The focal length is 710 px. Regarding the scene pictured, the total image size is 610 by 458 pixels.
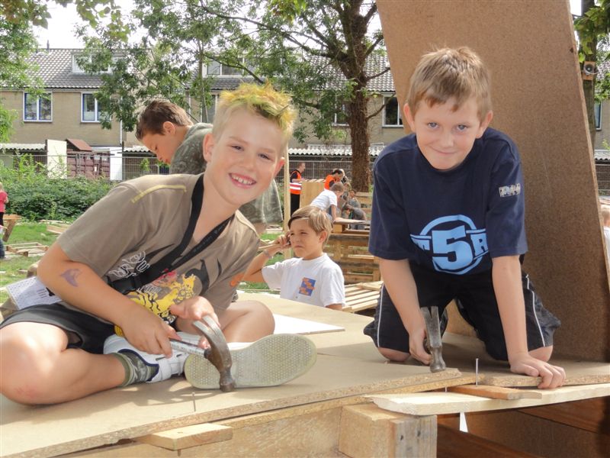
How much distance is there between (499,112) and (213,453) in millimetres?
1786

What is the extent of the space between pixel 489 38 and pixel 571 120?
504 mm

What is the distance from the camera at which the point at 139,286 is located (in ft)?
7.76

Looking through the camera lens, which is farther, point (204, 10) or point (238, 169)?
point (204, 10)

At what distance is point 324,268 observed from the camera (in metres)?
4.61

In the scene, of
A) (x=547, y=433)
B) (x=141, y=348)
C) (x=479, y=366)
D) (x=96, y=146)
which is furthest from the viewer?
(x=96, y=146)

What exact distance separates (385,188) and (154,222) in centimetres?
83

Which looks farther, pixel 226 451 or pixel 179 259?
pixel 179 259

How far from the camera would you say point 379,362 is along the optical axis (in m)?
2.42

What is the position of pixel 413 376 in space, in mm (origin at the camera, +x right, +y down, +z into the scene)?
(319, 433, 2080)

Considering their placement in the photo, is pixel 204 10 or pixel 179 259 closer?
pixel 179 259

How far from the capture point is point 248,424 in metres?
1.75

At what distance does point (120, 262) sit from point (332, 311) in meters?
1.65

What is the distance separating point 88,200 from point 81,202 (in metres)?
0.19

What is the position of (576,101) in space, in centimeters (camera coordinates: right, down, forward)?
(94, -44, 246)

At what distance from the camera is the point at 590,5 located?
6.91 m

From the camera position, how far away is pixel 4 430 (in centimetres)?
165

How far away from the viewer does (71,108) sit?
39375 millimetres

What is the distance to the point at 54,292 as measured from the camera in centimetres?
217

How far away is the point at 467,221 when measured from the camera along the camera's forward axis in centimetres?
241

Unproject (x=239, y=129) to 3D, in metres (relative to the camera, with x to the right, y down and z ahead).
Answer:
(-0.23, -0.34, 2.42)

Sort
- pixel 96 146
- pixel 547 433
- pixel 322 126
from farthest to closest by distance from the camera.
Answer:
pixel 96 146
pixel 322 126
pixel 547 433

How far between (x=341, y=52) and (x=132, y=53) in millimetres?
5567
